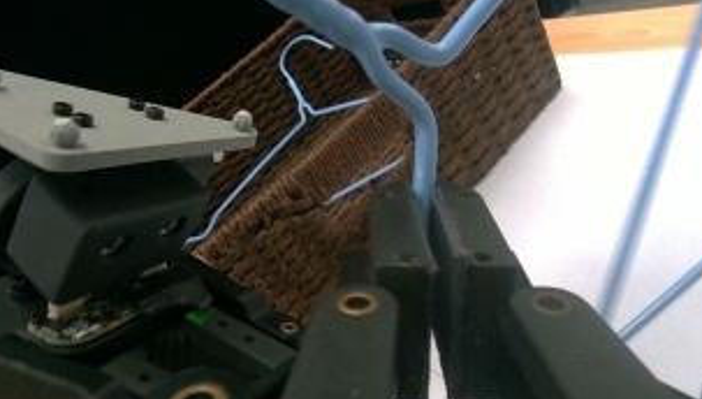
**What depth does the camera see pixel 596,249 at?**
About 27.5 cm from the camera.

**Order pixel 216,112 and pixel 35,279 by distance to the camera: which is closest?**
The nearer one is pixel 35,279.

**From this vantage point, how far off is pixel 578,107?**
The depth is 37.0 cm.

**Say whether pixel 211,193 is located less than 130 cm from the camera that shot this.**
yes

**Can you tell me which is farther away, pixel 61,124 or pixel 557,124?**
Pixel 557,124.

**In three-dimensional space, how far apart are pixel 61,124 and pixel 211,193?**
Approximately 42.7 cm.

